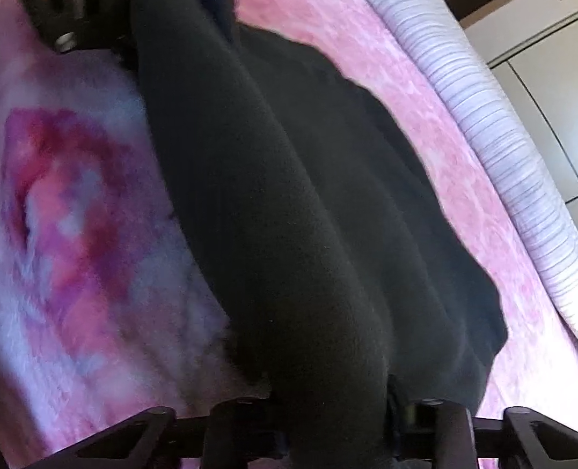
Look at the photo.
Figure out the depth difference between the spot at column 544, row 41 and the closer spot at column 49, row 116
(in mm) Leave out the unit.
1532
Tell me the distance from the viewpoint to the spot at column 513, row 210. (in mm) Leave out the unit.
727
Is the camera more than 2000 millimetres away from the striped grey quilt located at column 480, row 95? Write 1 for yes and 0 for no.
0
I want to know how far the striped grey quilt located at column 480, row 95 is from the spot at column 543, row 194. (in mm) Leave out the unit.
238
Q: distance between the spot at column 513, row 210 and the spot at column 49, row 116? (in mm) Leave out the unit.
799
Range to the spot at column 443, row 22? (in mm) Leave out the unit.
787
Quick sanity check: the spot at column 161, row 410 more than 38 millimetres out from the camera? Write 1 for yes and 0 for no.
1
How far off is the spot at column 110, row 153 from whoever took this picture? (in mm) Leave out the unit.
161
